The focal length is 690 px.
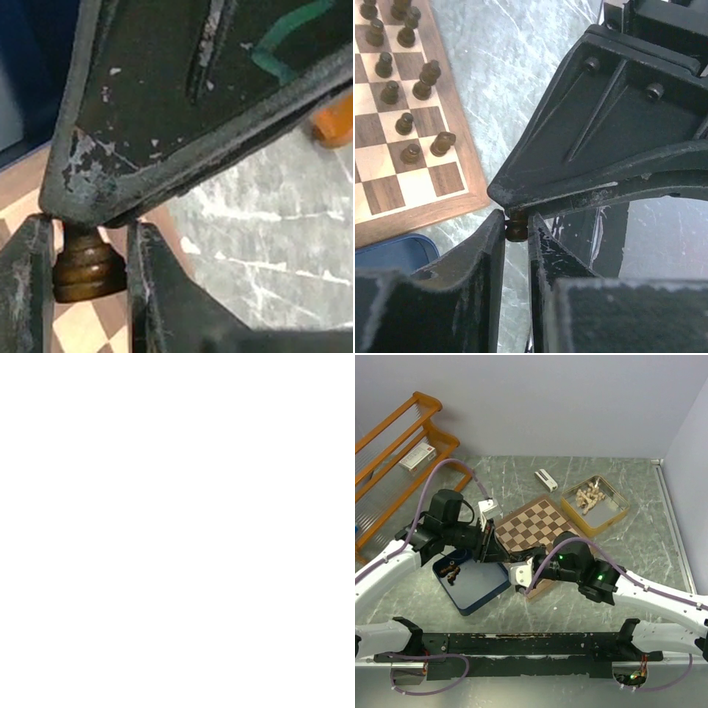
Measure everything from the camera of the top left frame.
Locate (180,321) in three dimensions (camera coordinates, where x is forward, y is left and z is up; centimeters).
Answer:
(8.8, 0.0, -1.8)

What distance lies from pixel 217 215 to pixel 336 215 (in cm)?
18.3

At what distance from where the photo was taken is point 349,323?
647mm

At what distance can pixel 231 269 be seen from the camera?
1.704 ft

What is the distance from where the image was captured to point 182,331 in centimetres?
8.5

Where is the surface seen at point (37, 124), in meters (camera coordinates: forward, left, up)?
(0.389, 0.080, 0.030)

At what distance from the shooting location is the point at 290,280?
22.82 inches

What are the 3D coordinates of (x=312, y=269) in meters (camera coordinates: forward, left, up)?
(0.609, -0.116, -0.080)

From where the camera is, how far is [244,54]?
12.4 centimetres

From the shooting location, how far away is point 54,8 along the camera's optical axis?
0.376 metres

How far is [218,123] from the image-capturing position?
126 mm

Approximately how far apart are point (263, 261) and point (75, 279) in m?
0.428

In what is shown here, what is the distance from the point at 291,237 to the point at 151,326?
51.3cm

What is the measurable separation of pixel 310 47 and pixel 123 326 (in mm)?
297

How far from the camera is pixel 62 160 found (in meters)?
0.134

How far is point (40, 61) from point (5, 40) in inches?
1.04

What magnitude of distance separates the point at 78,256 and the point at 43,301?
0.023m

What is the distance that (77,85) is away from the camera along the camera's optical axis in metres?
0.130
